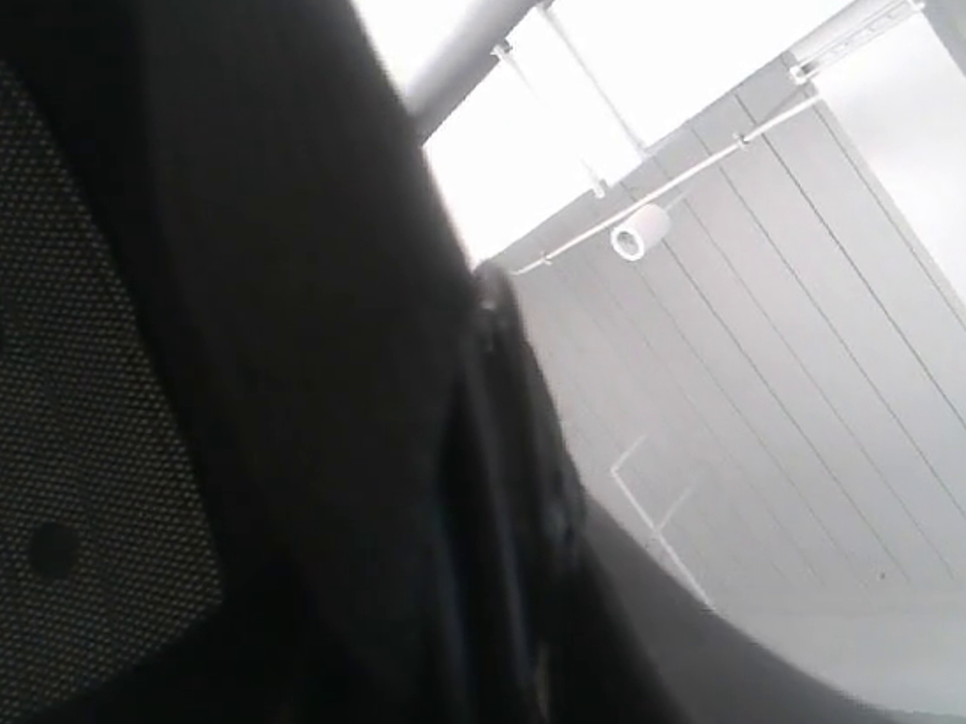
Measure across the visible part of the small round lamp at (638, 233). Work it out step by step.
Real size: about 17.4 cm
Opposite edges: (617, 251), (665, 212)
Size in pixels = sqrt((665 - 617)^2 + (251 - 212)^2) = 62 px
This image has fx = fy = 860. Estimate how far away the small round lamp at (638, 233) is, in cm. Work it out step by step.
Distance = focal length * real size / size in pixels = 860 * 17.4 / 62 = 241.4 cm
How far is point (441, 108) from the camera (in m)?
3.46
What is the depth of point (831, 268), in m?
3.38
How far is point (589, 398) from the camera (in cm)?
463.0
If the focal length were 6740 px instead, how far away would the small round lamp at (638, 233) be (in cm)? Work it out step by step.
Distance = focal length * real size / size in pixels = 6740 * 17.4 / 62 = 1891.5 cm
